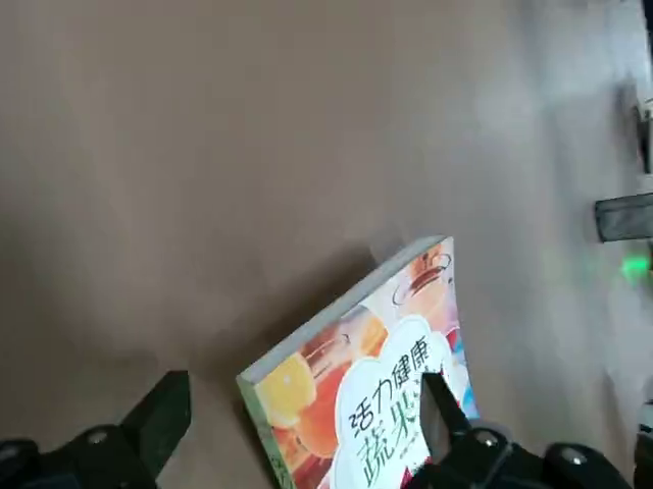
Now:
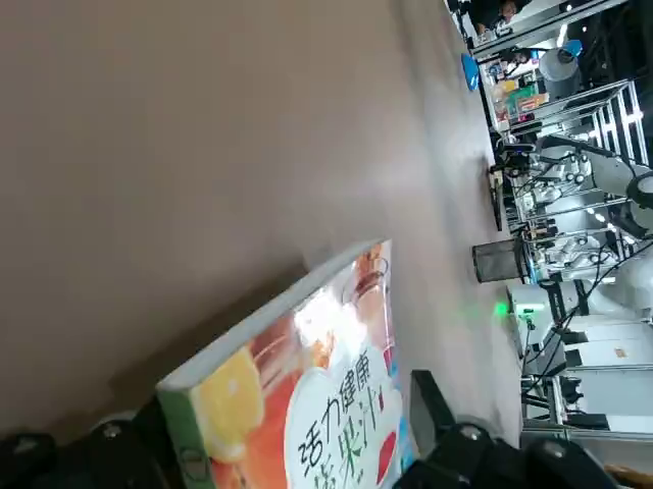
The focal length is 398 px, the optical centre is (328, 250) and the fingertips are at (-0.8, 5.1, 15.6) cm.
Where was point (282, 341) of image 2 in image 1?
[331, 343]
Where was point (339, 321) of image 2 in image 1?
[391, 317]
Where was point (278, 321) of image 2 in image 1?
[325, 329]
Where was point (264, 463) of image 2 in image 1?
[316, 428]
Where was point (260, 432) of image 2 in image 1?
[312, 408]
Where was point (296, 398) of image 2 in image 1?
[345, 382]
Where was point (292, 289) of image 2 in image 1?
[343, 298]
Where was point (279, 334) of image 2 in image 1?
[327, 338]
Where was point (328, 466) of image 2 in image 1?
[379, 429]
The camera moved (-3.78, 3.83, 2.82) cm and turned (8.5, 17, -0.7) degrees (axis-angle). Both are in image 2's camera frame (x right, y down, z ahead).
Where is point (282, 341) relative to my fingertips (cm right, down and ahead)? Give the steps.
Same point in image 1: (331, 343)
Lens distortion: small
Without the rotation = (331, 343) rotated by (-8.5, -17, 0.7) degrees = (205, 414)
Disparity in x = 205 - 282 = -77 px
Pixels from centre = 205 - 328 = -123 px
Depth = (focal length * move right - pixels from centre * move ahead) / disparity = (398 * (-3.78) - (-123) * 2.82) / (-77) = (-1504.44 - (-346.86)) / (-77) = -1157.58 / (-77) = 15.0 cm
Right of the camera = (x - centre x) * depth / focal length = (282 - 328) * 15.0 / 398 = -1.7 cm
Down from the camera = (y - centre y) * depth / focal length = (341 - 250) * 15.0 / 398 = 3.4 cm
From the fingertips = (right, down, depth) - fingertips = (-1.7, 3.4, 15.0) - (-0.8, 5.1, 15.6) = (-0.9, -1.7, -0.6) cm
Is that point where the fingertips would close? maybe
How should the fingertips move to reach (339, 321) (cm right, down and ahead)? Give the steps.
Same point in image 1: (391, 317)
Lens distortion: small
Without the rotation = (391, 317) rotated by (-8.5, -17, 0.7) degrees = (271, 380)
Disparity in x = 271 - 339 = -68 px
Pixels from centre = 271 - 328 = -57 px
Depth = (focal length * move right - pixels from centre * move ahead) / disparity = (398 * (-3.78) - (-57) * 2.82) / (-68) = (-1504.44 - (-160.74)) / (-68) = -1343.7 / (-68) = 19.8 cm
Right of the camera = (x - centre x) * depth / focal length = (339 - 328) * 19.8 / 398 = 0.5 cm
Down from the camera = (y - centre y) * depth / focal length = (321 - 250) * 19.8 / 398 = 3.5 cm
From the fingertips = (right, down, depth) - fingertips = (0.5, 3.5, 19.8) - (-0.8, 5.1, 15.6) = (1.3, -1.6, 4.2) cm
Is that point where the fingertips would close? no
